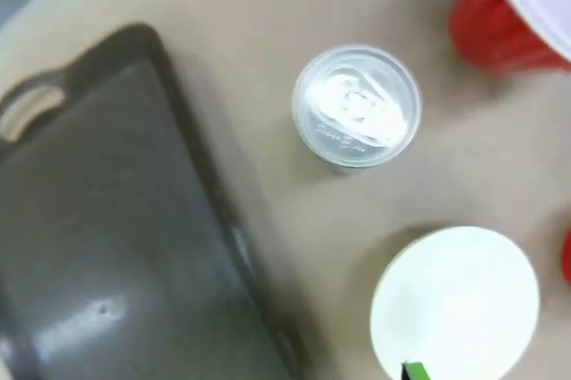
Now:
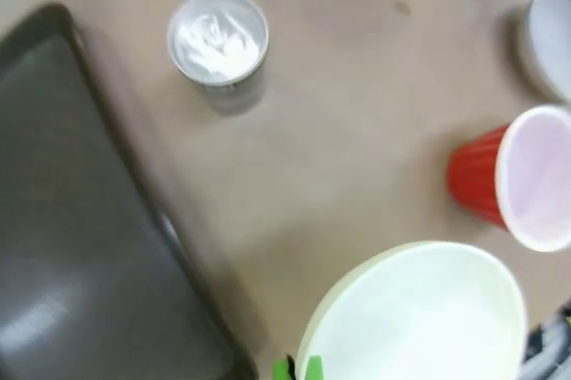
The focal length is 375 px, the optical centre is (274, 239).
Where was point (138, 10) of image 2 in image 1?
[240, 39]
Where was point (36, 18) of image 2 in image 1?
[119, 36]
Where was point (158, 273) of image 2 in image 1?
[246, 340]
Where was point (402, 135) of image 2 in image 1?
[523, 209]
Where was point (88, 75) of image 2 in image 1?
[180, 112]
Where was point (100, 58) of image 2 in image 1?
[195, 92]
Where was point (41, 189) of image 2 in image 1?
[120, 234]
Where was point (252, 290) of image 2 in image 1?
[346, 367]
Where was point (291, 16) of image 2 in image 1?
[416, 62]
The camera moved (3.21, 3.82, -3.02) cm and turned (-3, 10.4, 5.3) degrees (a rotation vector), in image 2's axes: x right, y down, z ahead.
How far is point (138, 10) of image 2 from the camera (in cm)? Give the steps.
In image 1: (240, 39)
Lens distortion: too large to triangulate
Depth ≈ 25.4 cm
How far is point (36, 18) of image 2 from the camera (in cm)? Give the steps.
In image 1: (119, 36)
Lens distortion: too large to triangulate
Depth ≈ 23.5 cm
